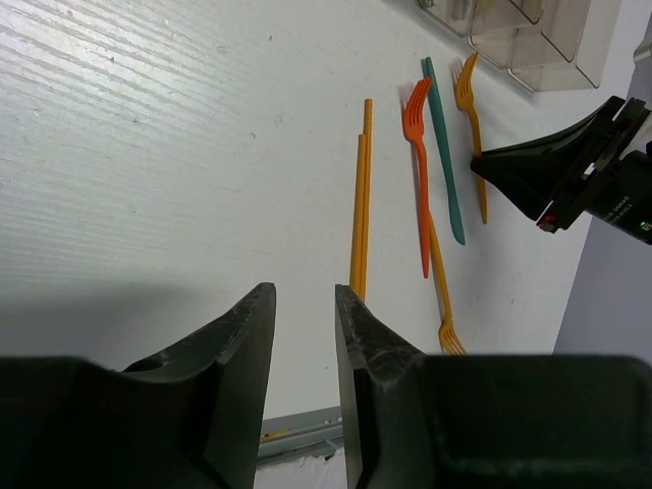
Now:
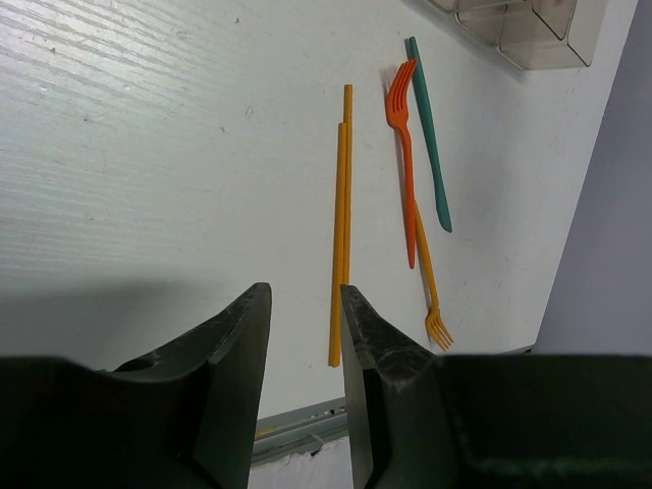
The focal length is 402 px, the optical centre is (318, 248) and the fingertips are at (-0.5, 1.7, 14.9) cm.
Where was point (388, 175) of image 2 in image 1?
[404, 186]
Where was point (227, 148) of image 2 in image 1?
[257, 152]
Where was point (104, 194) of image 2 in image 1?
[146, 189]
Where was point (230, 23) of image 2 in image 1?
[264, 40]
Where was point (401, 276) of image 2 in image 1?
[416, 285]
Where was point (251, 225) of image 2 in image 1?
[275, 226]
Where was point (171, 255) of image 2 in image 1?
[202, 249]
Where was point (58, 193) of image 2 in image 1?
[107, 185]
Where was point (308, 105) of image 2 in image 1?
[331, 116]
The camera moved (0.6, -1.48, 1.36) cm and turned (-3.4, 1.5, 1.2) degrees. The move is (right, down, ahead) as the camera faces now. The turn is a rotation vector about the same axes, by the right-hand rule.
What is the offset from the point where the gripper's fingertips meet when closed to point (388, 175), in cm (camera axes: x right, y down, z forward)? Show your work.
Match in image 1: (404, 186)
Lens distortion: small
Corrected for the turn = (404, 186) rotated by (3.4, -1.5, -1.2) degrees = (392, 160)
Shift in y = 160 - 175 = -15 px
Pixels from centre = 160 - 248 = -88 px
Depth = (focal length * move down - pixels from centre * move ahead) / shift = (402 * (-1.48) - (-88) * 1.36) / (-15) = (-594.96 - (-119.68)) / (-15) = -475.28 / (-15) = 31.7 cm
Right of the camera = (x - centre x) * depth / focal length = (388 - 318) * 31.7 / 402 = 5.5 cm
Down from the camera = (y - centre y) * depth / focal length = (175 - 248) * 31.7 / 402 = -5.8 cm
From the fingertips = (right, down, depth) - fingertips = (5.5, -5.8, 31.7) - (-0.5, 1.7, 14.9) = (6.0, -7.5, 16.8) cm
Is that point where the fingertips would close? no
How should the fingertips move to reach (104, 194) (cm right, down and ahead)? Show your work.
Match in image 1: (146, 189)
Lens distortion: small
Corrected for the turn = (146, 189) rotated by (3.4, -1.5, -1.2) degrees = (130, 167)
Shift in y = 167 - 194 = -27 px
Pixels from centre = 167 - 248 = -81 px
Depth = (focal length * move down - pixels from centre * move ahead) / shift = (402 * (-1.48) - (-81) * 1.36) / (-27) = (-594.96 - (-110.16)) / (-27) = -484.8 / (-27) = 18.0 cm
Right of the camera = (x - centre x) * depth / focal length = (104 - 318) * 18.0 / 402 = -9.6 cm
Down from the camera = (y - centre y) * depth / focal length = (194 - 248) * 18.0 / 402 = -2.4 cm
From the fingertips = (right, down, depth) - fingertips = (-9.6, -2.4, 18.0) - (-0.5, 1.7, 14.9) = (-9.1, -4.1, 3.1) cm
Is that point where the fingertips would close? no
